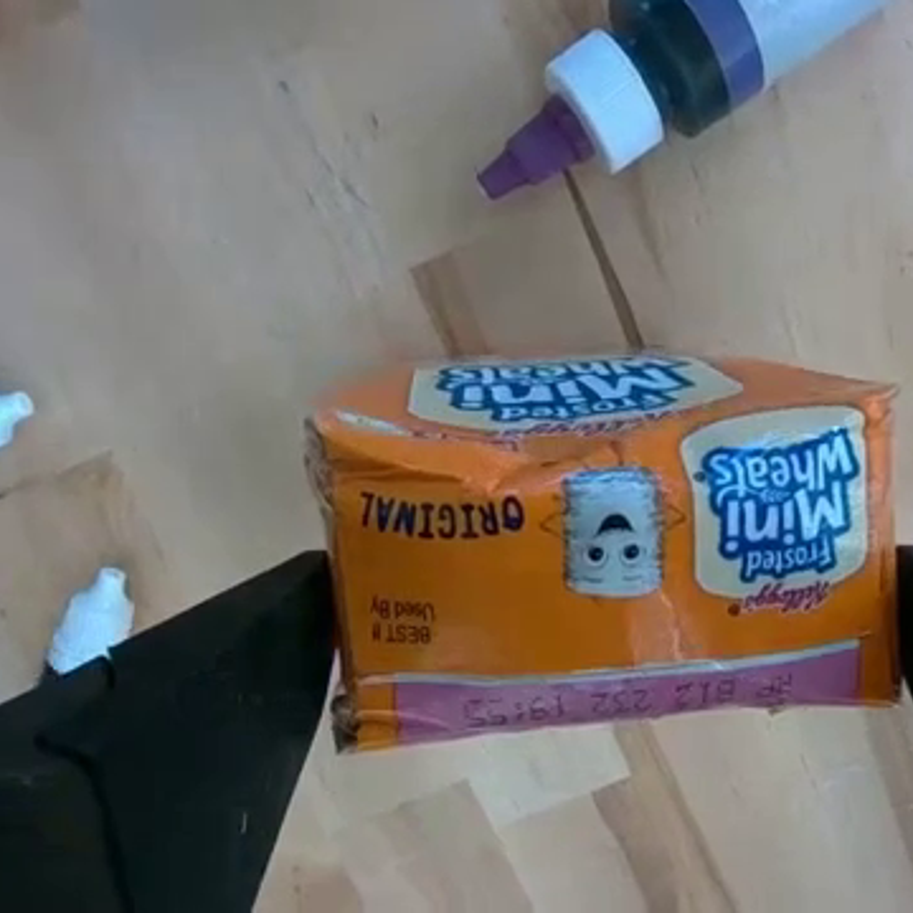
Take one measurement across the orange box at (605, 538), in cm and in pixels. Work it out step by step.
Actual span ~ 6.5 cm
Edge pixels: (332, 562), (890, 513)
Span in the image = sqrt((890 - 332)**2 + (562 - 513)**2) = 560 px
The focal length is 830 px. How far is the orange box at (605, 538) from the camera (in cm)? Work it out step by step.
Distance from the camera = focal length * actual span / span in the image = 830 * 6.5 / 560 = 9.6 cm
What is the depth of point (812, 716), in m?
0.24
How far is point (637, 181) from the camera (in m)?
0.20
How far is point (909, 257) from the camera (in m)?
0.21
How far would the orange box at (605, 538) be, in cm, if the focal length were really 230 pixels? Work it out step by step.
Distance from the camera = focal length * actual span / span in the image = 230 * 6.5 / 560 = 2.7 cm
